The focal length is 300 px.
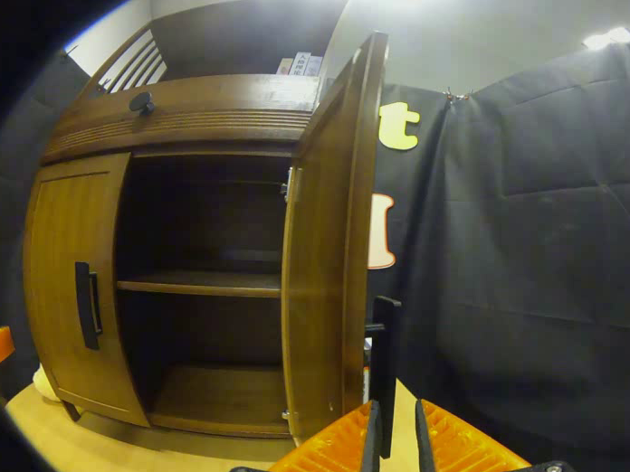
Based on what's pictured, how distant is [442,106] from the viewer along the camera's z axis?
1452mm

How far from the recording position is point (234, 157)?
17.75 inches

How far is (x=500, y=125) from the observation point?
1.001 meters

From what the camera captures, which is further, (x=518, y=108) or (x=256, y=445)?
(x=518, y=108)

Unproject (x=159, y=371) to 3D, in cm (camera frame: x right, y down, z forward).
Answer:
(-44.8, 37.3, 63.3)

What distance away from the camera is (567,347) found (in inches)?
20.76

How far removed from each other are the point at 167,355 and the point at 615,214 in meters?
1.362

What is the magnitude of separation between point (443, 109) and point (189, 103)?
1503 mm

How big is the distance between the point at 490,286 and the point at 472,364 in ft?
1.097

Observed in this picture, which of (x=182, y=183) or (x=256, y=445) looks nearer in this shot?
(x=256, y=445)

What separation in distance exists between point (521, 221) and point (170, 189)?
3.544 ft

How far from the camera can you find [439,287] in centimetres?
108.3

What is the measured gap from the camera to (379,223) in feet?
4.730

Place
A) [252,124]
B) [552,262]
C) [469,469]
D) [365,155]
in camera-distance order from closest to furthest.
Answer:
[469,469] < [365,155] < [252,124] < [552,262]

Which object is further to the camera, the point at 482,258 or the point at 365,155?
the point at 482,258

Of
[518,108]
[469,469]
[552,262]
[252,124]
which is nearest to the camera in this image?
[469,469]

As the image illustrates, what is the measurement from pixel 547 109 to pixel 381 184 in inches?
35.33

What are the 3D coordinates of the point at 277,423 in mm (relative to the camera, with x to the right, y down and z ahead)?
(-95, 375, 431)

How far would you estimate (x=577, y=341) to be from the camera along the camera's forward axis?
507 millimetres

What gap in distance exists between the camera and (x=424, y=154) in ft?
4.767

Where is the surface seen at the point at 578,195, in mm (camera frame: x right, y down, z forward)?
(770, -178, 614)

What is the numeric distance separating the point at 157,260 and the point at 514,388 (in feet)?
3.729

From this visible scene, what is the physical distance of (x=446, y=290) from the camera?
1037 mm
